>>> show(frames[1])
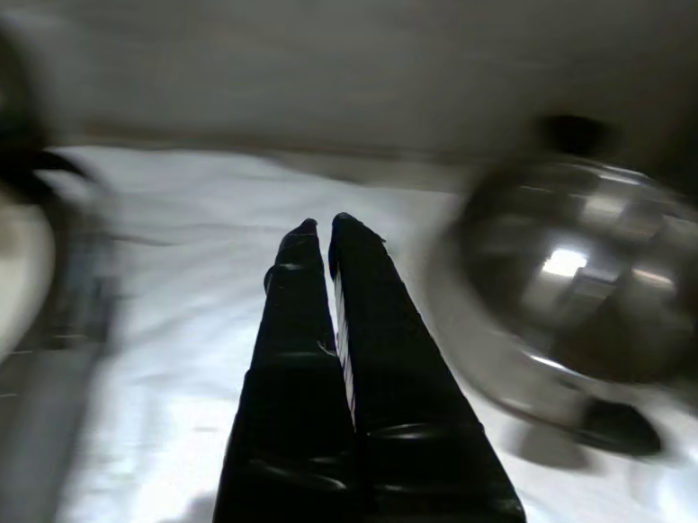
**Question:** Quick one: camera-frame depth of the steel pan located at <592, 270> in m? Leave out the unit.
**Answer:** 0.600

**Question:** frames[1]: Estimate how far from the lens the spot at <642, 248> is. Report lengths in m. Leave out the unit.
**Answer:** 0.581

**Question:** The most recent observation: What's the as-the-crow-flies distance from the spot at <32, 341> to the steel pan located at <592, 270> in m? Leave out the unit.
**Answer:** 0.508

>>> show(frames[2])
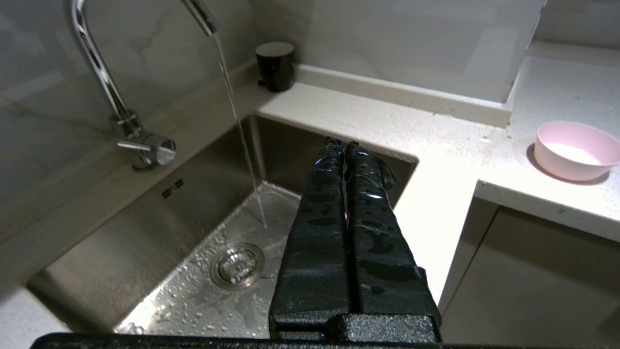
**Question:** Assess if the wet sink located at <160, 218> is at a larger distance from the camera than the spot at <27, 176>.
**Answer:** yes

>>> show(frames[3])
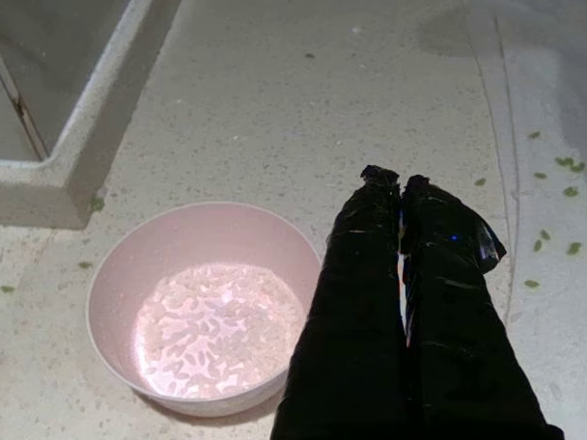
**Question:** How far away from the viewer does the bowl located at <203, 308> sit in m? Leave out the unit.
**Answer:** 0.362

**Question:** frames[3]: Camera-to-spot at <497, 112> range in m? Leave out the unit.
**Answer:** 0.468

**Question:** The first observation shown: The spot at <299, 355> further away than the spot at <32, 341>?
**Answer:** no

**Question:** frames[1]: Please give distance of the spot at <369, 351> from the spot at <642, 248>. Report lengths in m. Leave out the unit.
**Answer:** 0.560

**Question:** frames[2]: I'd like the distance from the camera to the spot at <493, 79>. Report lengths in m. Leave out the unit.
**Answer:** 0.599

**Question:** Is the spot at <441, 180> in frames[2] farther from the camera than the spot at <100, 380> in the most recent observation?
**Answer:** yes

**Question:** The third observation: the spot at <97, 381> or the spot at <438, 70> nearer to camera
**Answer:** spot at <97, 381>

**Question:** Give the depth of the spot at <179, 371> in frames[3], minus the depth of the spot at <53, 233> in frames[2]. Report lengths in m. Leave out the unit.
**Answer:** -0.150

